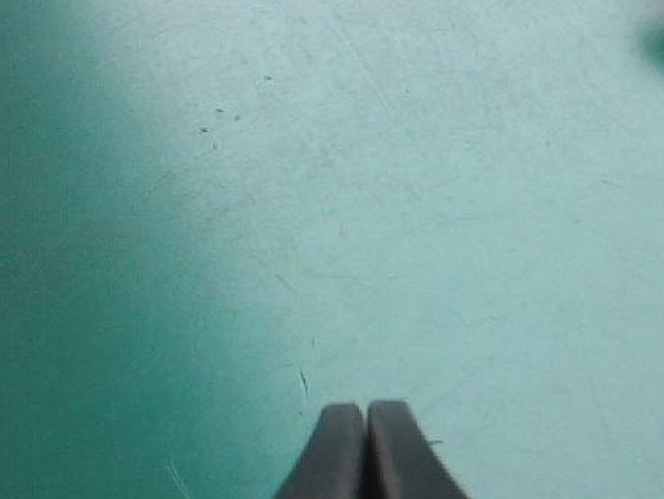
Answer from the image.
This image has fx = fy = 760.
Q: Please tell me whether point (x=483, y=204) or point (x=387, y=422) is farther from the camera. Answer in a sentence.
A: In terms of distance to the camera, between point (x=483, y=204) and point (x=387, y=422) the larger belongs to point (x=483, y=204).
Q: I'd like the distance from the camera to point (x=261, y=396). Tell me briefly.
A: The distance between the lens and point (x=261, y=396) is 276 mm.
Q: Estimate the distance between the camera and point (x=336, y=384). Tell me briefly.
A: The camera is separated from point (x=336, y=384) by 275 mm.
